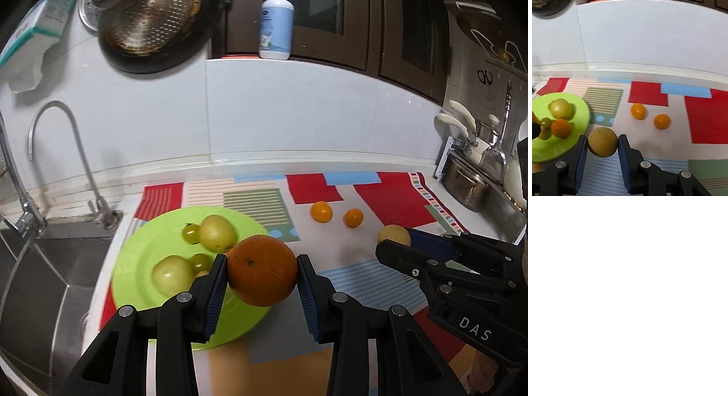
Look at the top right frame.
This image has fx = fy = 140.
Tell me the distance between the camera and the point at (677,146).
The range from the camera to the point at (677,146) is 247 mm.
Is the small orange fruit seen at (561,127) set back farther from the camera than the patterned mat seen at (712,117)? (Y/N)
N
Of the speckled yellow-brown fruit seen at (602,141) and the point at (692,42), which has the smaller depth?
Comparing the speckled yellow-brown fruit seen at (602,141) with the point at (692,42), the nearer to the camera is the speckled yellow-brown fruit seen at (602,141).
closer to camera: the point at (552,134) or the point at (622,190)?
Out of the point at (552,134) and the point at (622,190), closest to the camera is the point at (622,190).
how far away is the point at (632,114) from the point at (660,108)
A string stretched from the point at (660,108) to the point at (632,114) would measure 73 mm.
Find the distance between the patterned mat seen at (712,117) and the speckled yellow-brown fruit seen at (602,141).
A string stretched from the patterned mat seen at (712,117) to the speckled yellow-brown fruit seen at (602,141) would measure 304 mm.
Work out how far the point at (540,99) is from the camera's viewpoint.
The depth of the point at (540,99) is 329 mm.
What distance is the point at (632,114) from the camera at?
Measured from the camera, the point at (632,114) is 314 mm away.
